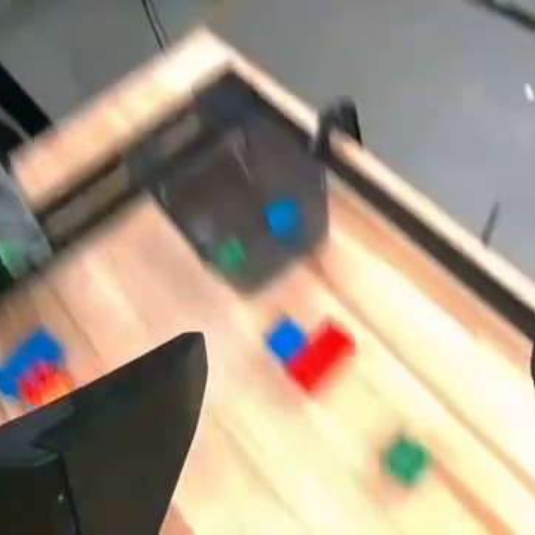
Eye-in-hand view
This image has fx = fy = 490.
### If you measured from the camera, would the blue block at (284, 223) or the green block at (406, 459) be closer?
The green block is nearer the lens.

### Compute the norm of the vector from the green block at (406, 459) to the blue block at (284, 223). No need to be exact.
It's about 24 cm.

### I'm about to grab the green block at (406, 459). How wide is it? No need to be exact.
Around 3 cm, I'd say.

